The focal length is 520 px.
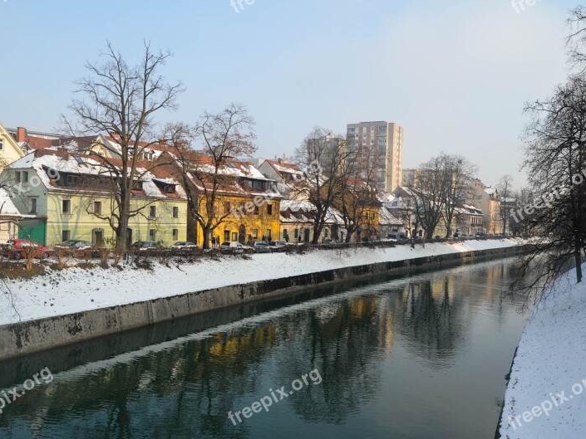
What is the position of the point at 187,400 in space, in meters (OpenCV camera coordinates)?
(-3.25, 5.57, 15.97)

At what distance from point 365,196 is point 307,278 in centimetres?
1307

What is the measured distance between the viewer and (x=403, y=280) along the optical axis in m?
46.4

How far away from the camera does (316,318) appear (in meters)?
28.9

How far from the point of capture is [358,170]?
156 feet

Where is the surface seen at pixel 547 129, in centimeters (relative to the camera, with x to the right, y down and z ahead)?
(1030, -363, 2094)

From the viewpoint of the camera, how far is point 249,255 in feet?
120

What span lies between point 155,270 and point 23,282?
25.7 ft

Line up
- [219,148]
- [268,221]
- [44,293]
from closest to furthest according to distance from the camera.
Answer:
[44,293] → [219,148] → [268,221]

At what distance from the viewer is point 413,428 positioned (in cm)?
1390

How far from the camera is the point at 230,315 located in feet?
93.8

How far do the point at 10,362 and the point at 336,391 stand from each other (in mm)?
11421

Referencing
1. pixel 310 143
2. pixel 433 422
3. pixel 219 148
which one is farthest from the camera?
pixel 310 143

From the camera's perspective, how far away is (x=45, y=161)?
40.9 meters

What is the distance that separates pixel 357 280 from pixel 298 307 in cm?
1403

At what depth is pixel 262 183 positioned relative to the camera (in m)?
58.6

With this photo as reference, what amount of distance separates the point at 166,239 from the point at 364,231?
29.5 metres

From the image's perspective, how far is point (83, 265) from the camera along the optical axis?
24.7m

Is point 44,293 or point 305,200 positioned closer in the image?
point 44,293

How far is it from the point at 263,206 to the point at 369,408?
1671 inches

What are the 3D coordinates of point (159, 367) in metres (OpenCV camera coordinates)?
(-4.95, 5.48, 19.23)

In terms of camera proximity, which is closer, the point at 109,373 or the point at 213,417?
the point at 213,417

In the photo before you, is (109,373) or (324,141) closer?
(109,373)
